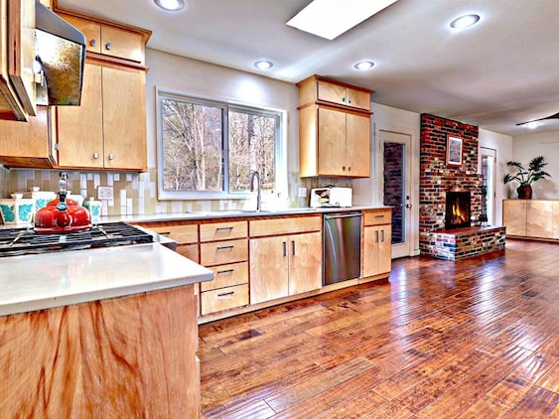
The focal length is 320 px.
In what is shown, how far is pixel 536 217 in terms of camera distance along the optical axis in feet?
22.6

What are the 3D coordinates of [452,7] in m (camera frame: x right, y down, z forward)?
(1.20, -1.41, 2.26)

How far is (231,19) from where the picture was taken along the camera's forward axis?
7.85 ft

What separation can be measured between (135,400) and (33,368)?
9.2 inches

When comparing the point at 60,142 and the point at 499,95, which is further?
the point at 499,95

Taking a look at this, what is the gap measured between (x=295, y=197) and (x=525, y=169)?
655 centimetres

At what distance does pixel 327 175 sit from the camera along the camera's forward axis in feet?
12.3

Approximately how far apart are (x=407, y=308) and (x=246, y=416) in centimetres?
191

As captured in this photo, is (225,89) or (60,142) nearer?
(60,142)

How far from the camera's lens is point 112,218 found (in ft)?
8.09

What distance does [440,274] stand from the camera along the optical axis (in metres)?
4.09

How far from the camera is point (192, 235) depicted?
2.49m

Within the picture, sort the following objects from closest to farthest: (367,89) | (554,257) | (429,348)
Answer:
1. (429,348)
2. (367,89)
3. (554,257)

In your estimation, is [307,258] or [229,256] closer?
[229,256]

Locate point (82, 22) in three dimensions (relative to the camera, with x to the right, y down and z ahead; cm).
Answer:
(-142, -135, 229)

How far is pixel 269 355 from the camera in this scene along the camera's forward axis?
6.72ft

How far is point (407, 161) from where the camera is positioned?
5.22 m

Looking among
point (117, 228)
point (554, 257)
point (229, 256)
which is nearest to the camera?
point (117, 228)

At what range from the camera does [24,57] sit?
0.77m

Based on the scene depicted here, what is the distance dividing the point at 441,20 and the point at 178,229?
8.32 ft

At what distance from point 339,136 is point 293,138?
539 millimetres

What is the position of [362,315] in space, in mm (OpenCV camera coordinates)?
(706, 899, 2725)

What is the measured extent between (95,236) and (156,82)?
1971 millimetres
